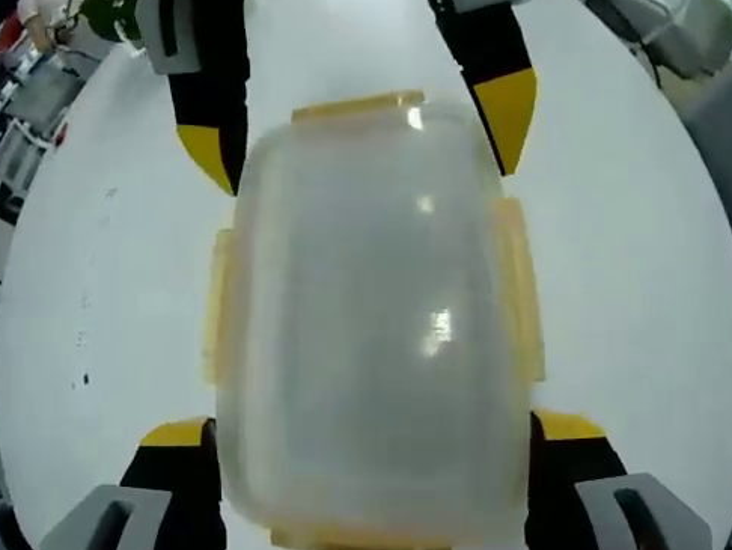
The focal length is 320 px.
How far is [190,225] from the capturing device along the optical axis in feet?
0.725

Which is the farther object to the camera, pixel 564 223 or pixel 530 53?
pixel 530 53

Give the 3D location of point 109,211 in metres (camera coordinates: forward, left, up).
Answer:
(0.263, 0.283, 0.068)

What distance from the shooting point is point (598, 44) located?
0.202 metres

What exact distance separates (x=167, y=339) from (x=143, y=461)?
154mm

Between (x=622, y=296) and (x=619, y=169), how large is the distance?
0.308ft

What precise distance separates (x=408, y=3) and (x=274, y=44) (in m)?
0.162

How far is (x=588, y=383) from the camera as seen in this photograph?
13.5 centimetres

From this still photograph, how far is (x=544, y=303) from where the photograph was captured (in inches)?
6.03

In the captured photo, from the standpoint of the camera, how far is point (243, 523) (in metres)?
0.145

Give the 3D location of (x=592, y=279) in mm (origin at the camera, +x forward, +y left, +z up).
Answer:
(150, -130, -3)

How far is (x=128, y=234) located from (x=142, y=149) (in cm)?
11.7

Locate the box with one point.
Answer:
(371, 338)

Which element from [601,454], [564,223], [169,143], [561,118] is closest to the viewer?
[601,454]

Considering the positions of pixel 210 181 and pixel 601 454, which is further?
pixel 210 181

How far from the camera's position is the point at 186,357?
188 mm

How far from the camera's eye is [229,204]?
218 mm

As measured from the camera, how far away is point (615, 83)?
0.185m
